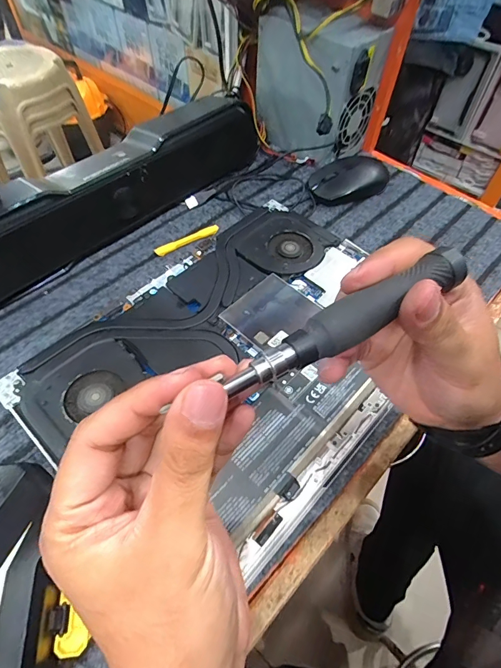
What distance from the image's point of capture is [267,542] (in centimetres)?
27.6

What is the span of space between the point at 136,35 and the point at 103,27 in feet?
0.701

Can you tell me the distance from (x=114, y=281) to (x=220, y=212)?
0.531 feet

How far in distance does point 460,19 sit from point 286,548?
0.831 m

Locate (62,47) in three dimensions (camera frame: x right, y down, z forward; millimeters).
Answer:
(-855, -1300, 1783)

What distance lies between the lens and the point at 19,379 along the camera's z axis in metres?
0.330

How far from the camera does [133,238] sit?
1.513 feet

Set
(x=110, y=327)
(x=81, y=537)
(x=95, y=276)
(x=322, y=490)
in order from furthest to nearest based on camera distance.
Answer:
(x=95, y=276) → (x=110, y=327) → (x=322, y=490) → (x=81, y=537)

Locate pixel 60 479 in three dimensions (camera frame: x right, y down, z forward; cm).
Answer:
(-7.1, 5.4, 14.7)

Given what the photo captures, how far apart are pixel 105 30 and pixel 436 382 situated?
1.923 metres

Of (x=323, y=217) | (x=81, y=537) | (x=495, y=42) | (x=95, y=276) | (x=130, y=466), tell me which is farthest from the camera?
(x=495, y=42)

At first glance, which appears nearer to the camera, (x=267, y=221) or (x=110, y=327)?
(x=110, y=327)

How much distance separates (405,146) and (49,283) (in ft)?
2.517

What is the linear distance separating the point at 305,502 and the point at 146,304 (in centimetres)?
22.6

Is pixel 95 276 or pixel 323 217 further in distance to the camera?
pixel 323 217

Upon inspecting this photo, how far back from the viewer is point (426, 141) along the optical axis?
3.217 feet

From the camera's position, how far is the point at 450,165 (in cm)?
98.7

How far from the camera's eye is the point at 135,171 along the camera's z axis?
0.419m

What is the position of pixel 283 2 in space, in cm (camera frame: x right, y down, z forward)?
(3.7, -37.3, 44.2)

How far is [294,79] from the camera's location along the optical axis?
48.5cm

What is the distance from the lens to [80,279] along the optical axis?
42.1cm

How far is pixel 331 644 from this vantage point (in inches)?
33.43

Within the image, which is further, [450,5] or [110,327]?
[450,5]
